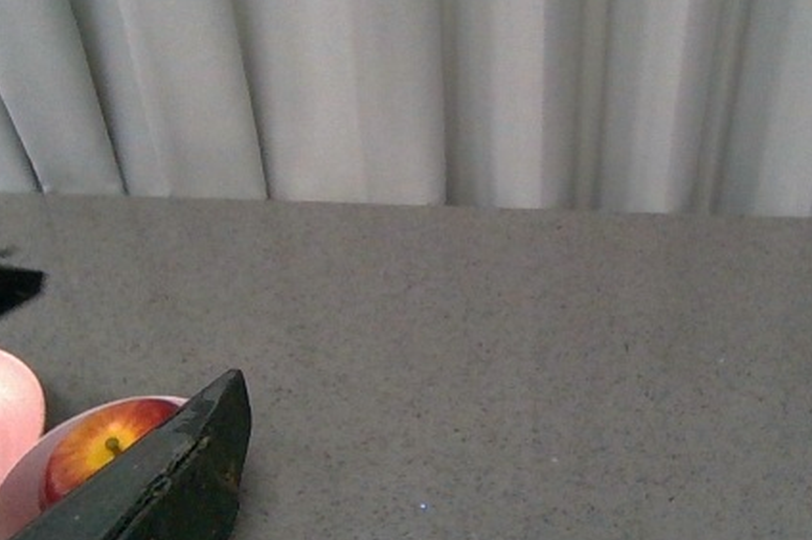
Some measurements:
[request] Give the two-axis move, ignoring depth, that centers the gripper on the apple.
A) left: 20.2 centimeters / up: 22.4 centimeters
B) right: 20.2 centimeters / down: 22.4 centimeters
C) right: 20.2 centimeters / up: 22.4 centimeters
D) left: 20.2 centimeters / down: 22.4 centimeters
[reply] D
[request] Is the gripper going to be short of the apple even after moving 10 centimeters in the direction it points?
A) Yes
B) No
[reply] A
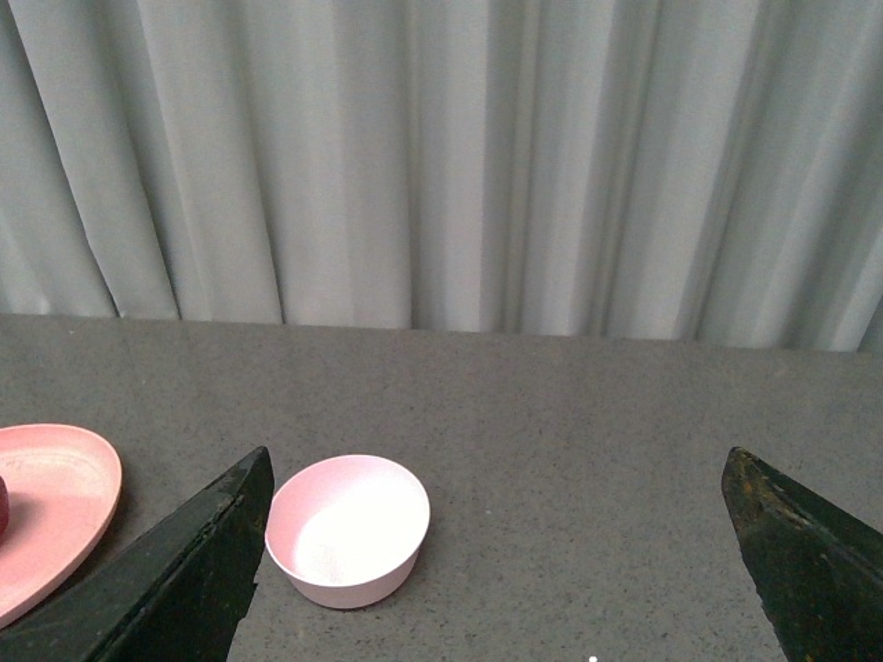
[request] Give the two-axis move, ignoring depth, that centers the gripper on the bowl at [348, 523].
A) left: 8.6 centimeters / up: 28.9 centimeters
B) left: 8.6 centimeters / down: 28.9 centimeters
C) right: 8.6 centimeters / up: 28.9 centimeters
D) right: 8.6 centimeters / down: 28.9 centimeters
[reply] B
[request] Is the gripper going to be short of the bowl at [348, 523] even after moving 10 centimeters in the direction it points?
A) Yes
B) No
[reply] A
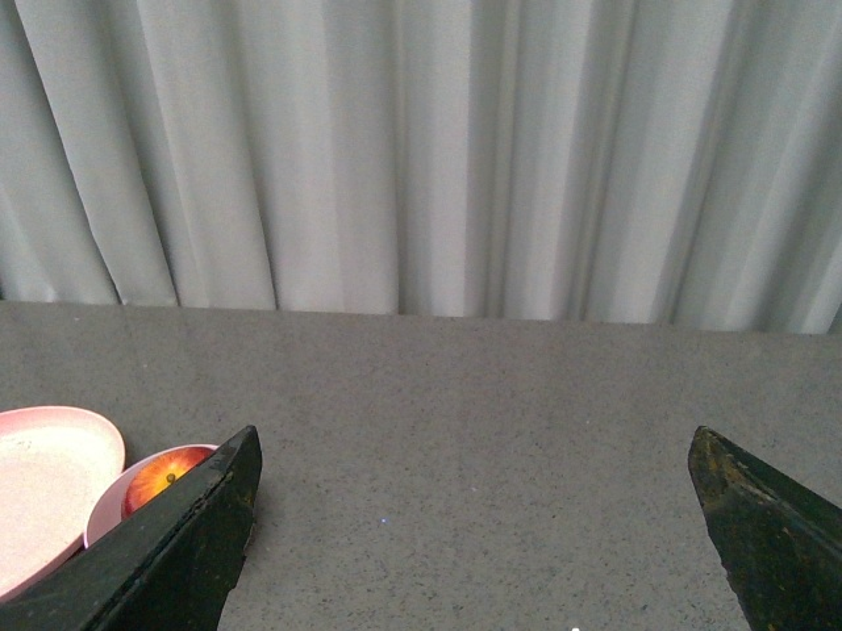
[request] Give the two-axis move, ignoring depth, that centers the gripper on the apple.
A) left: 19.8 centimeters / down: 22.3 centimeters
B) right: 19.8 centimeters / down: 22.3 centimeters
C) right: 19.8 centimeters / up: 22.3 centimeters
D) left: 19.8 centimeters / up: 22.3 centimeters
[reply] A
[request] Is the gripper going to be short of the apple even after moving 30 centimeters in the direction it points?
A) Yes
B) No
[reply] B
